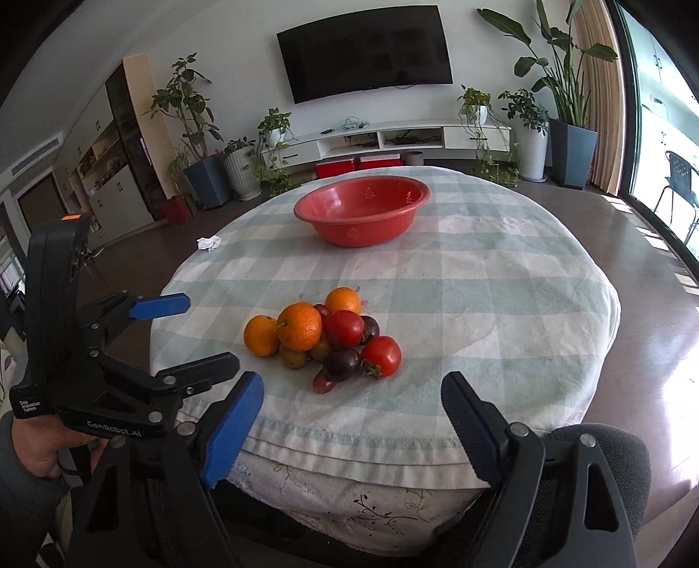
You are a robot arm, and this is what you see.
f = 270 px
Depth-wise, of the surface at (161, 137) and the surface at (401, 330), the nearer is the surface at (401, 330).
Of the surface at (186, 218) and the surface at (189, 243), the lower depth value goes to the surface at (189, 243).
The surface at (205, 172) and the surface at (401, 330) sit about 2.7 m from each other.
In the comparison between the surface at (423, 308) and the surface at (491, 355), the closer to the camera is the surface at (491, 355).
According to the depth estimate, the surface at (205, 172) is 2.1 m from the camera.
